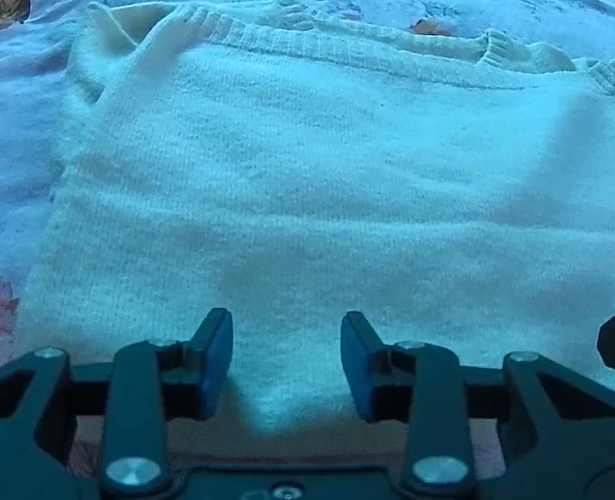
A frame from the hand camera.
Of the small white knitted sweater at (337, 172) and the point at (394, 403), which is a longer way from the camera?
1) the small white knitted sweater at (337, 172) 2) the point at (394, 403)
1)
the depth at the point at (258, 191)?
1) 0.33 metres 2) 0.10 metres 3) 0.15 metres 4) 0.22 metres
4)
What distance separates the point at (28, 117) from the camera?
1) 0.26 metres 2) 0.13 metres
1)
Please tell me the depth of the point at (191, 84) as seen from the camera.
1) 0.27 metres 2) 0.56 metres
1)
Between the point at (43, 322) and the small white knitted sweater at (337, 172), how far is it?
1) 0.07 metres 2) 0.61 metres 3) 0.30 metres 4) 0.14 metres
4)
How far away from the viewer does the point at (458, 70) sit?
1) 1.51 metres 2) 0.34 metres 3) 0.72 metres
2)
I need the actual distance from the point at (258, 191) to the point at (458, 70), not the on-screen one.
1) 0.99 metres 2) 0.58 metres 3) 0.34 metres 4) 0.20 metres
4)
